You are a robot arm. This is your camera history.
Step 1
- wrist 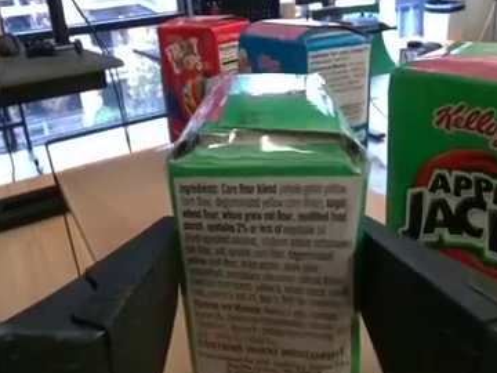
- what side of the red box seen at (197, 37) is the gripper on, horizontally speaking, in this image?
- Right
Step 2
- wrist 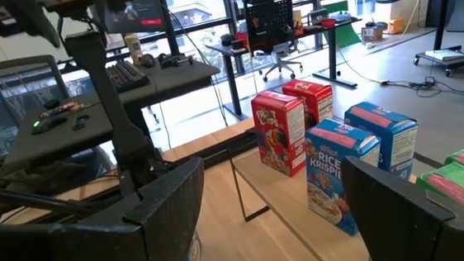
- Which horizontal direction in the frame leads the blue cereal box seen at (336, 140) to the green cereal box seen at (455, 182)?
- Right
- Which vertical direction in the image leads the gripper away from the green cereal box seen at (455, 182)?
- Up
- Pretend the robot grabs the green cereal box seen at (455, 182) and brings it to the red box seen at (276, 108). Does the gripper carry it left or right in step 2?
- Left
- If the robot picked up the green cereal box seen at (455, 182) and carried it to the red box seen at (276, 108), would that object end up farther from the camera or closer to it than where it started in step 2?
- Farther
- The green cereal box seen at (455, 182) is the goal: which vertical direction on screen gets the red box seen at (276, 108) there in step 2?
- Down
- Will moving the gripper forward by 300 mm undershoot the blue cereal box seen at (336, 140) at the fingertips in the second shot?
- No
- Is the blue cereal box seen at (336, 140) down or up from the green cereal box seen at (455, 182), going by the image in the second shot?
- Up
